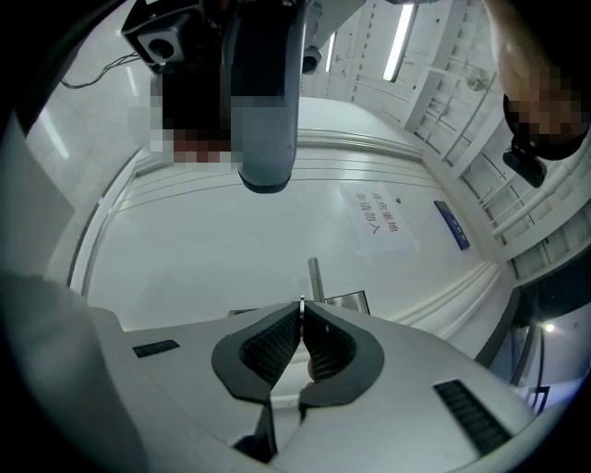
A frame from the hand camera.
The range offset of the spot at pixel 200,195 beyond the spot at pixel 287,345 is 0.369 m.
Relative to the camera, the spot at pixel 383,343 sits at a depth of 0.047 m.
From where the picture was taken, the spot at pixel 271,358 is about 0.062 m away.
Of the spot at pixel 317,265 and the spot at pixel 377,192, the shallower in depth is the spot at pixel 317,265.
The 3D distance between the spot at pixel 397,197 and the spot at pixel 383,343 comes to 0.635 m.
